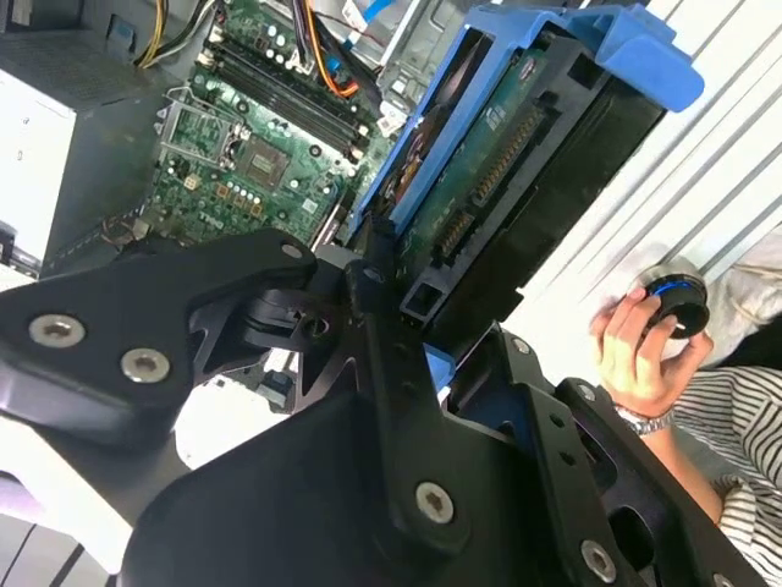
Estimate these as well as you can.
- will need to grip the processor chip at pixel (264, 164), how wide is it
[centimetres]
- 4.0 centimetres
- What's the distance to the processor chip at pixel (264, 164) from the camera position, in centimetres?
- 46.1 centimetres
